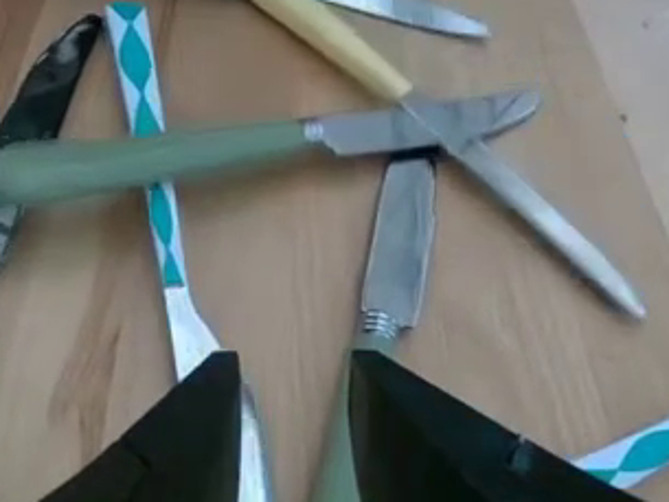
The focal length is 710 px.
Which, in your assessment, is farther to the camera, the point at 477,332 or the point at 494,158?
the point at 494,158

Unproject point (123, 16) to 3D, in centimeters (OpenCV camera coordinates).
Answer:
(-7.2, -8.1, 23.6)

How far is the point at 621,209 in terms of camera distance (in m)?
0.275

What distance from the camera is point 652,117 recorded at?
12.57 inches

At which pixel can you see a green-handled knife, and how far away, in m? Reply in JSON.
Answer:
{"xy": [389, 264], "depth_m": 0.219}

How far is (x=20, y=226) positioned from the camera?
18.5 cm

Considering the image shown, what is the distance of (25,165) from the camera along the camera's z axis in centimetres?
17.5

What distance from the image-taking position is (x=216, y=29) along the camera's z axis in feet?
0.868

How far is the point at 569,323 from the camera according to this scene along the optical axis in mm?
232

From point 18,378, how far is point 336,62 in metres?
0.169

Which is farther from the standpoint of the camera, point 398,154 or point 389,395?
point 398,154

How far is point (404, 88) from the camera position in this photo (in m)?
0.273

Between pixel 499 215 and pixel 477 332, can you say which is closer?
pixel 477 332

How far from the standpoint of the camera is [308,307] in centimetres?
20.2

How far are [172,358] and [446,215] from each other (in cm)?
10.8

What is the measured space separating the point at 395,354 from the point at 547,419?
0.045 meters

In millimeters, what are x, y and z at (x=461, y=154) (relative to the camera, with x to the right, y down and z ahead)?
(44, -34, 264)

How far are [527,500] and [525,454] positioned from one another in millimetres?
10
